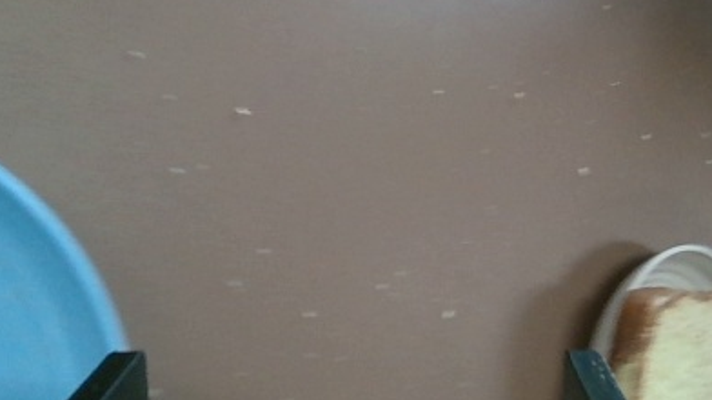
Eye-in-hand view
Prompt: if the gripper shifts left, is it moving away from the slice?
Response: Yes

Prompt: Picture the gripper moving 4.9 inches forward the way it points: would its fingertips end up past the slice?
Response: No

